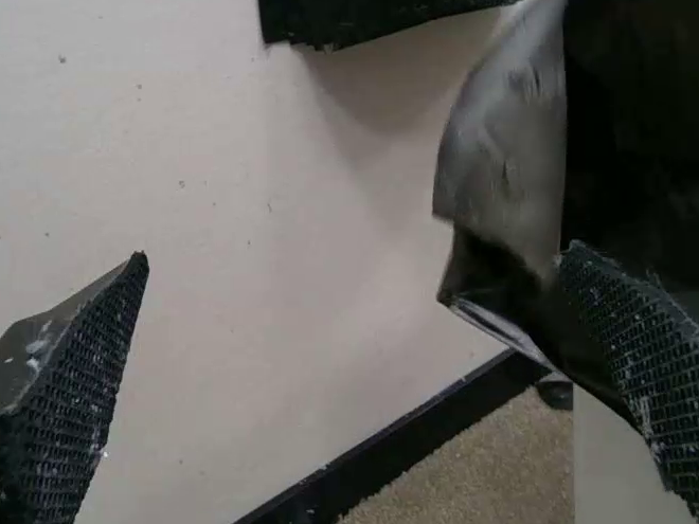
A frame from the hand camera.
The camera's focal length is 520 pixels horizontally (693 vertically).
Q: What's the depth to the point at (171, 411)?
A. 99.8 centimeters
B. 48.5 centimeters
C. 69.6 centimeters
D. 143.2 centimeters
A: B
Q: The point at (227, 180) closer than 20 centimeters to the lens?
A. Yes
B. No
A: B
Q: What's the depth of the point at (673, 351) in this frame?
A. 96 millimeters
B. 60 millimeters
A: A
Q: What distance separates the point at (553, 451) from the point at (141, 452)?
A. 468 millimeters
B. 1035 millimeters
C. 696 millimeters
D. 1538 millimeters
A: A
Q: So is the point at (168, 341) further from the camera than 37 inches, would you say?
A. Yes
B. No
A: B
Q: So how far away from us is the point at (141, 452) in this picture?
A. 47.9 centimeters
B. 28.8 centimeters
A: A
